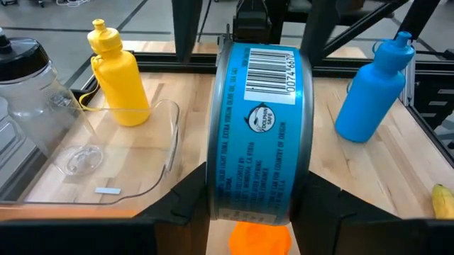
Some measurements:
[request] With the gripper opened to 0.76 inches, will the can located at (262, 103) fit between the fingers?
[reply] Nope.
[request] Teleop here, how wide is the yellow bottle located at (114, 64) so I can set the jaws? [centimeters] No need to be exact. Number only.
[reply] 7
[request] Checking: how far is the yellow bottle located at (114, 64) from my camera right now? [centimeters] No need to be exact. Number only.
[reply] 38
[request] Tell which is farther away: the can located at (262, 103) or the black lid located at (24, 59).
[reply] black lid
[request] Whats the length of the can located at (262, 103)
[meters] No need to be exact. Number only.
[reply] 0.07
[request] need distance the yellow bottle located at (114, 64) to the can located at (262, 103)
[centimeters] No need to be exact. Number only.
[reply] 38
